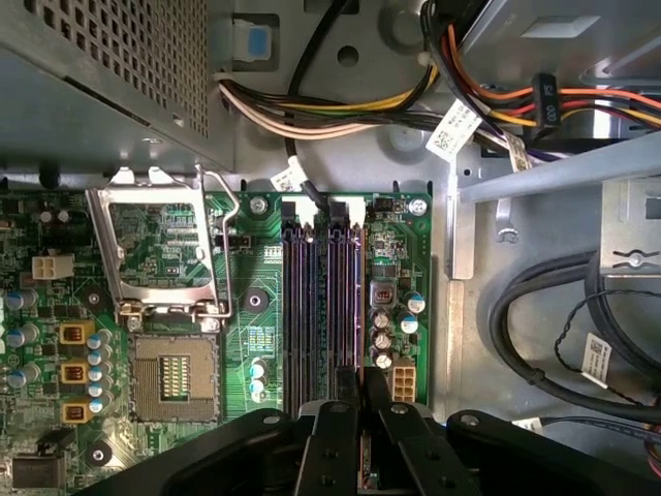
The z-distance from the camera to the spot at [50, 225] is 18 centimeters.
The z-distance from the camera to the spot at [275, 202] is 18 centimeters.
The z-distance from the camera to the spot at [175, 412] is 19 centimeters.
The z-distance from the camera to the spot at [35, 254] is 19 centimeters.
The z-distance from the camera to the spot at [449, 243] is 19 centimeters.
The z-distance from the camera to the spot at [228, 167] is 18 centimeters.
